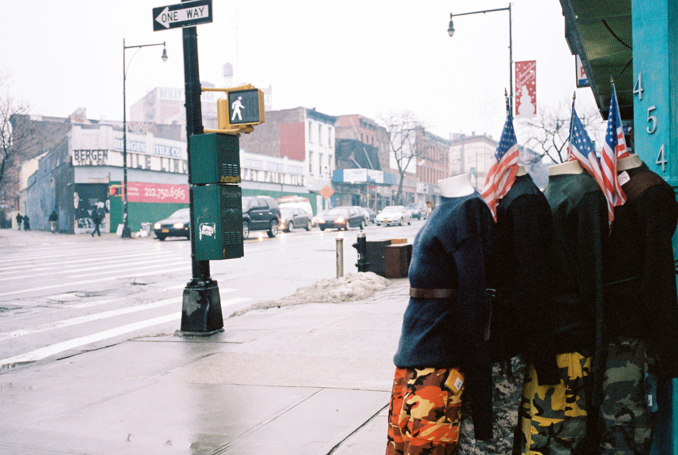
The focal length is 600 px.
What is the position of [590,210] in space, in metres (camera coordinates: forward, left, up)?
(2.71, -1.15, 0.08)

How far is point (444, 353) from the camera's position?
268 cm

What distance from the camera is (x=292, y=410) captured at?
474 centimetres

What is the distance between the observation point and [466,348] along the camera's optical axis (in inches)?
102

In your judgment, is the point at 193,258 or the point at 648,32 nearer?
the point at 648,32

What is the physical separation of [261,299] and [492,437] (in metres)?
9.05

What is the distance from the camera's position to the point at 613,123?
292 cm

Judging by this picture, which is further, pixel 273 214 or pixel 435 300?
pixel 273 214

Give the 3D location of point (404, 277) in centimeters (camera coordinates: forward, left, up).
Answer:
(1362, -149, -114)

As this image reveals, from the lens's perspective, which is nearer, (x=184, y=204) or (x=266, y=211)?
(x=266, y=211)

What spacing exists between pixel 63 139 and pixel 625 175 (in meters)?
45.7

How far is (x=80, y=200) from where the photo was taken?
38.7 meters

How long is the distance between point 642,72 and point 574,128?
45cm

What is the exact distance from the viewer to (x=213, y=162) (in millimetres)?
7384

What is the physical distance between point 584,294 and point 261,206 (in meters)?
27.2

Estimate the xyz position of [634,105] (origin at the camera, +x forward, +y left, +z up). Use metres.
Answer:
(3.04, -1.52, 0.63)

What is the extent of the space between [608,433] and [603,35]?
6.12 m

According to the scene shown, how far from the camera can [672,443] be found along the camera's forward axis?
283 cm

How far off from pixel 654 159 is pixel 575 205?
0.63m

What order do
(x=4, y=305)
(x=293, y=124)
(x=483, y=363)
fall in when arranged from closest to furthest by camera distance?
(x=483, y=363)
(x=4, y=305)
(x=293, y=124)

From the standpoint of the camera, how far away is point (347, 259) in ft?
60.5

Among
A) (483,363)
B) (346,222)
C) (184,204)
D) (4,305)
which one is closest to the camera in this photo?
(483,363)

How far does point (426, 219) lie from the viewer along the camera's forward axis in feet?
9.55
